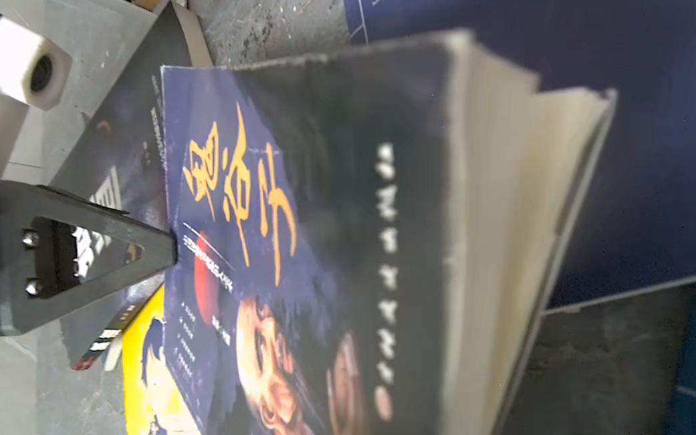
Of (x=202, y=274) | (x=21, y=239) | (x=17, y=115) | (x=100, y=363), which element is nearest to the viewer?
(x=202, y=274)

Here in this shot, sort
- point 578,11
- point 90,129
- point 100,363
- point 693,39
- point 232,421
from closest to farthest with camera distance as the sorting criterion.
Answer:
1. point 693,39
2. point 578,11
3. point 232,421
4. point 90,129
5. point 100,363

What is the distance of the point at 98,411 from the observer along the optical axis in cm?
39.6

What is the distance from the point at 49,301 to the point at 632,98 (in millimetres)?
238

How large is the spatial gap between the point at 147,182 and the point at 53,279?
3.05 inches

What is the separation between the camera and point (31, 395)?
0.640 metres

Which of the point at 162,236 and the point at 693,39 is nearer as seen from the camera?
the point at 693,39

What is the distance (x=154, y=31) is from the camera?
0.299 m

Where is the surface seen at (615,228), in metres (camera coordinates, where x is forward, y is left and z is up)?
(0.106, -0.063, -0.003)

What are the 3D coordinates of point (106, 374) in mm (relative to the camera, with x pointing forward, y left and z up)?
(385, 213, -131)

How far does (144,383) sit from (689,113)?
1.005ft

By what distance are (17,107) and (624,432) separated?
0.916ft

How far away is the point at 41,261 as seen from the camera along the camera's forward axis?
214 mm

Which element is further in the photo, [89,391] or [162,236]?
[89,391]

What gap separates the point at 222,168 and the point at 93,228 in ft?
0.343

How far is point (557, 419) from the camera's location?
0.124 metres

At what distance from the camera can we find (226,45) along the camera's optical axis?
27.7cm

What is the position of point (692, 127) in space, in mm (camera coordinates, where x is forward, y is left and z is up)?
(96, -72, 17)

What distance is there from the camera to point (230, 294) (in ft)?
0.496

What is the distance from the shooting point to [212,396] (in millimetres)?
177

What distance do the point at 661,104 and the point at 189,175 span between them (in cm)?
16.2

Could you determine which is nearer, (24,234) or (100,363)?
(24,234)

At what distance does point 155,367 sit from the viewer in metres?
0.277
